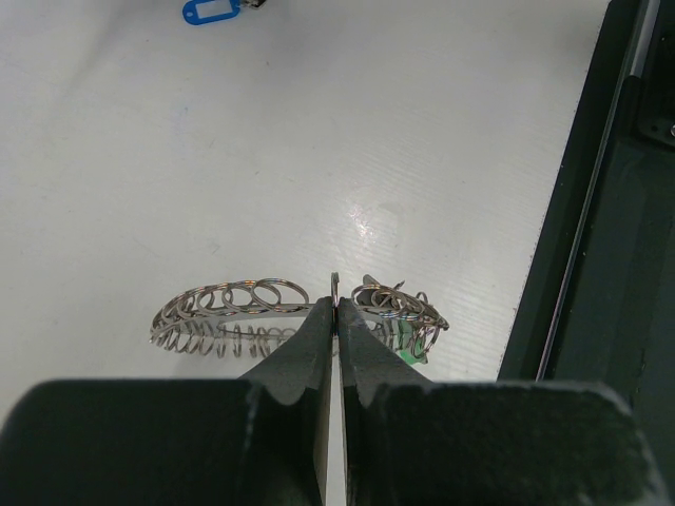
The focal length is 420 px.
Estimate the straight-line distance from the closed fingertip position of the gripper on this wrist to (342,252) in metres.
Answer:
0.162

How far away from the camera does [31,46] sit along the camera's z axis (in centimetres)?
32.8

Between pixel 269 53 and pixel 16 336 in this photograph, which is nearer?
pixel 16 336

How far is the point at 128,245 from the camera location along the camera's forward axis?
0.977 ft

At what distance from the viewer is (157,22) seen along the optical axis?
1.125 ft

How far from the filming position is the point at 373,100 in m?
0.342

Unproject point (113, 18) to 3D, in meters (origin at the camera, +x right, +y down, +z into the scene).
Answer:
(-0.188, -0.201, 0.340)

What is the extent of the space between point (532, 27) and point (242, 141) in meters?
0.282

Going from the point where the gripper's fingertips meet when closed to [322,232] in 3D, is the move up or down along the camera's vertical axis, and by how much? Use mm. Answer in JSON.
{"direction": "up", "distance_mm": 38}

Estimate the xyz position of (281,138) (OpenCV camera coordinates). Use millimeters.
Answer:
(-46, -96, 327)

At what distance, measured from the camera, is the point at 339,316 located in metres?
0.125

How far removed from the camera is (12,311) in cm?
28.0

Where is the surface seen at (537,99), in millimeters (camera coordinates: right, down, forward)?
(171, -139, 355)

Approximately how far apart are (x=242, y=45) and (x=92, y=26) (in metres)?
0.123

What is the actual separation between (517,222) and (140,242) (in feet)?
0.944

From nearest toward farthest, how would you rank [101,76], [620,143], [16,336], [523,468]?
[523,468] < [16,336] < [101,76] < [620,143]

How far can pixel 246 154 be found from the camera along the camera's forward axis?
322 millimetres

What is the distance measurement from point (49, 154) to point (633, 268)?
460mm

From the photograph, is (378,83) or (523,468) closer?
(523,468)

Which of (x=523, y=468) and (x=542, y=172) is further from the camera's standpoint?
(x=542, y=172)

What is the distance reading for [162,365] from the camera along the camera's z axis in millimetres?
281

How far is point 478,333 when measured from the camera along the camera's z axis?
305 mm

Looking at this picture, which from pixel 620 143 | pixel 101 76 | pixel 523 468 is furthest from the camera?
pixel 620 143

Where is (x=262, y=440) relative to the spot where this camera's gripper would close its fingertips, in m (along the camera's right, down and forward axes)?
(-0.005, -0.002, -0.114)

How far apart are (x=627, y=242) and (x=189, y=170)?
350 millimetres

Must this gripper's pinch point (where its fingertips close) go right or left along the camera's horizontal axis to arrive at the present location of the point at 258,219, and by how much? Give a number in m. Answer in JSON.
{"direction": "left", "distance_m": 0.059}

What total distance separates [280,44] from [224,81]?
0.192ft
